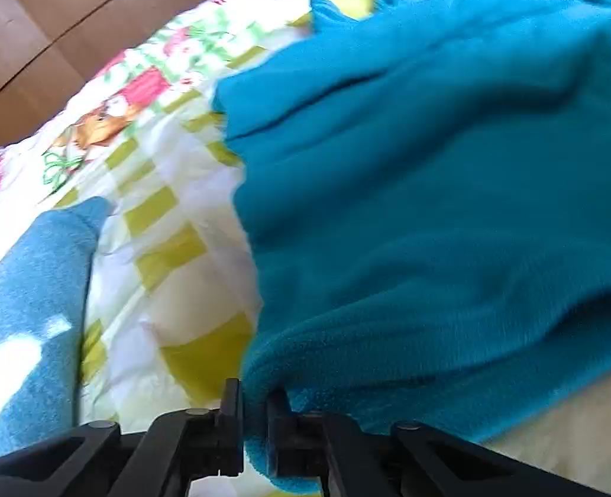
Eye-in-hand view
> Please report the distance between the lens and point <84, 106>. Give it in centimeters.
The camera is 87.1cm from point <84, 106>.
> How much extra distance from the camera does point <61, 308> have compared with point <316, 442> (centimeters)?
My estimate is 20.7cm.
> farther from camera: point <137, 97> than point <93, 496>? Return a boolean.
True
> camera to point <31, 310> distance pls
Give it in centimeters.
I'd say 28.1cm.
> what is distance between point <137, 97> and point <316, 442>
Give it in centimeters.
Somewhere around 69.4cm.
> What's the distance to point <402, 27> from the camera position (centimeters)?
Its depth is about 40.8cm.
